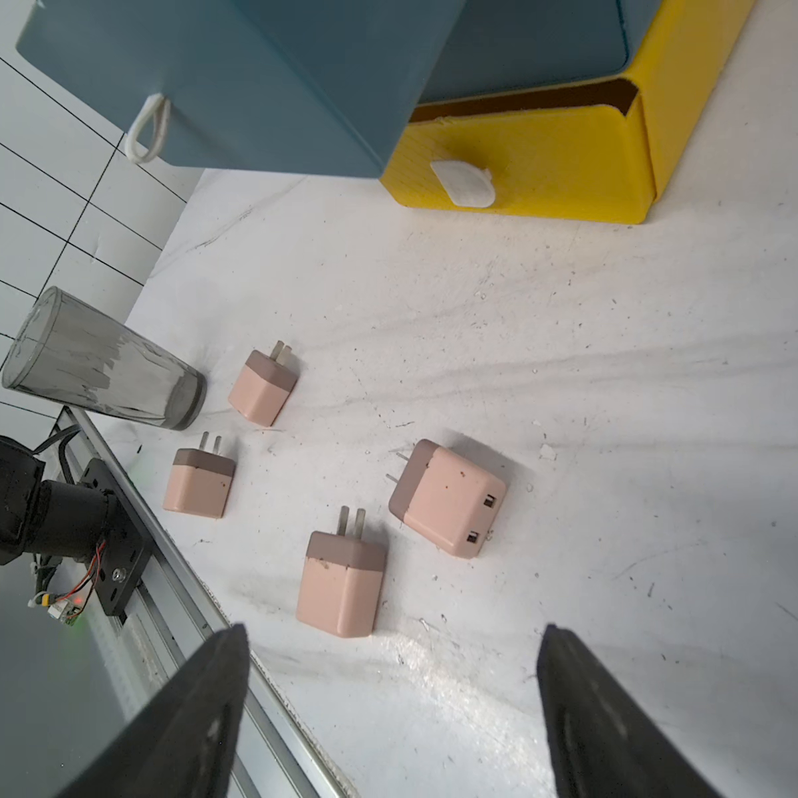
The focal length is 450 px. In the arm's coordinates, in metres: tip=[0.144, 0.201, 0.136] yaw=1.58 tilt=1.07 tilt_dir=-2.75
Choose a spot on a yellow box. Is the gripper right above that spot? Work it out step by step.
Yellow box: pixel (579, 151)
Where the gripper would land: (565, 654)
Offset right in the image ≈ 0.056 m
Offset up in the image ≈ 0.189 m
Image right, in the arm's axes = (cos(yaw), sin(yaw)) = (cos(1.58), sin(1.58)) = (-0.009, 1.000)
Image up, in the arm's axes = (-sin(yaw), cos(yaw)) = (-1.000, -0.009)
Move = offset right × image right + offset up × image up = 0.056 × (-0.009, 1.000) + 0.189 × (-1.000, -0.009) = (-0.190, 0.054) m
New position = tip + move = (0.144, 0.201) + (-0.190, 0.054) = (-0.046, 0.255) m
Distance to move = √((-0.190)² + 0.054²) = 0.198 m
Lined up (within 0.02 m)? 0.198 ≥ 0.02, so no
